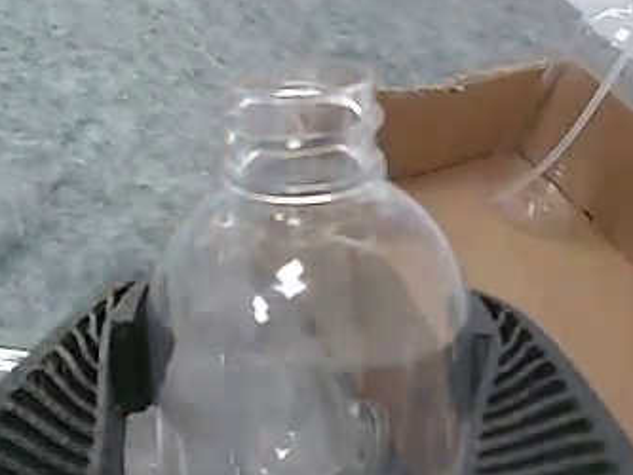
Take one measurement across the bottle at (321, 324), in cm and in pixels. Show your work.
Physical size ≈ 4.2 cm
Edge pixels: (151, 328), (466, 321)
Apparent size = √((466 - 151)² + (328 - 321)²) = 315 px
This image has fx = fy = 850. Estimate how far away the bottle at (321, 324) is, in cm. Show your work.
Distance = focal length × physical size / apparent size = 850 × 4.2 / 315 = 11.3 cm
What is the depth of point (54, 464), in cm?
9.0
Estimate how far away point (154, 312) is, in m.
0.115
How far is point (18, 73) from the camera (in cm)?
32.1
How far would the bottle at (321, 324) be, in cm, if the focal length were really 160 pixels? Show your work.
Distance = focal length × physical size / apparent size = 160 × 4.2 / 315 = 2.1 cm
